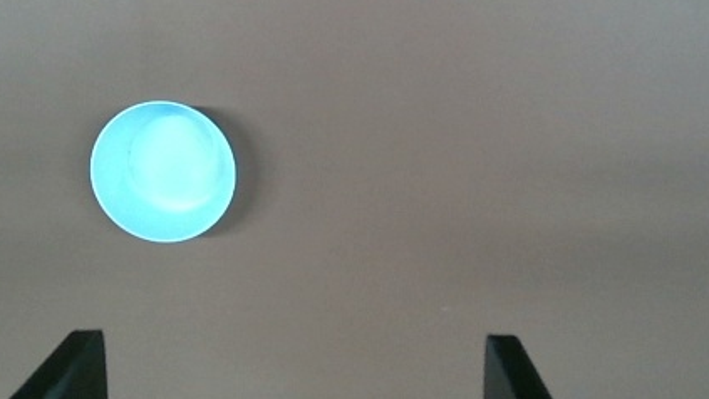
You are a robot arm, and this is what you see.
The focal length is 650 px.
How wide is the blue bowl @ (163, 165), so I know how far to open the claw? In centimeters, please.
~12.0 centimeters
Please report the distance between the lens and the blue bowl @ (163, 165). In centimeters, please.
~57.5 centimeters
